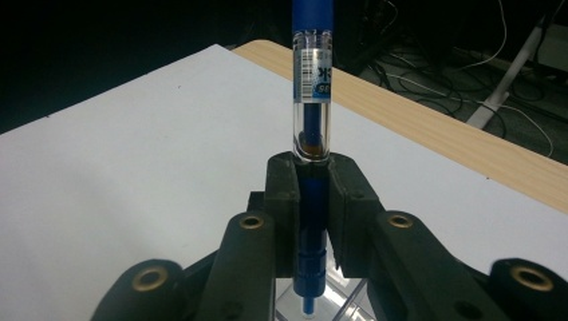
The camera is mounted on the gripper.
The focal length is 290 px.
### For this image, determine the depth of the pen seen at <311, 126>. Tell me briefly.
10.0 cm from the camera.

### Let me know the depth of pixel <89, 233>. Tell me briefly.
Maybe 22.0 cm.

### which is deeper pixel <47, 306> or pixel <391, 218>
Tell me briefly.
Pixel <47, 306> is farther.

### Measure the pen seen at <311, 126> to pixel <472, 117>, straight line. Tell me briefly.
Around 136.0 cm, point to point.

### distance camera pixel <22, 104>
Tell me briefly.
Approximately 37.3 cm.

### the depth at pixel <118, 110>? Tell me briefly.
Its depth is about 32.8 cm.

